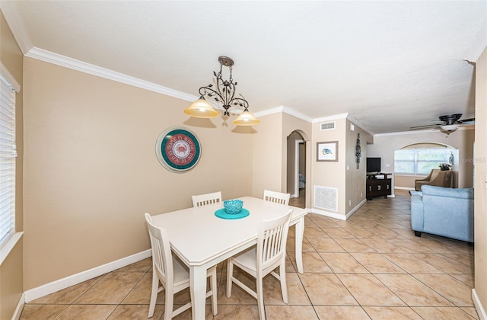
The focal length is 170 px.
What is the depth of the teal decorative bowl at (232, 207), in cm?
187.9
